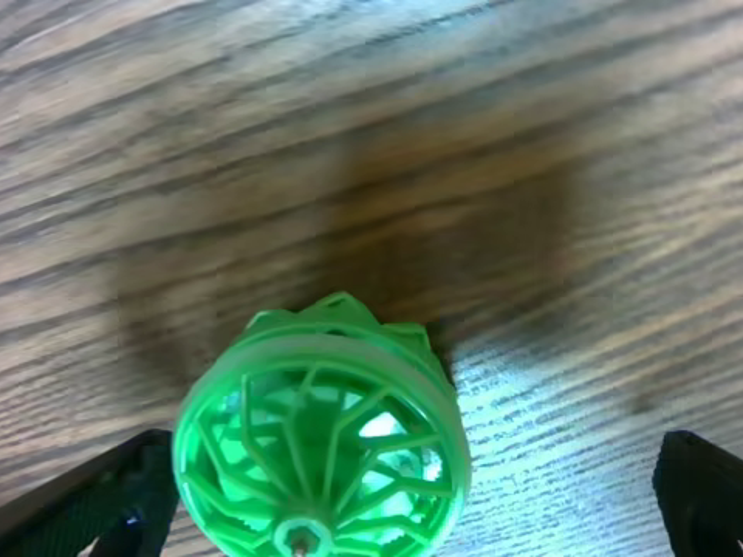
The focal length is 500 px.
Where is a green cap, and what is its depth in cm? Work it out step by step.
Location: (324, 451)
Edge pixels: (178, 424), (460, 424)
Apparent size = 460 - 178 = 282 px
Actual size ~ 4.6 cm
Distance from the camera = focal length * actual size / apparent size = 500 * 4.6 / 282 = 8.2 cm
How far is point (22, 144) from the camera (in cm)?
9.0
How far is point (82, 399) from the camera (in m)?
0.108
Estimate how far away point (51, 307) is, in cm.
10.1
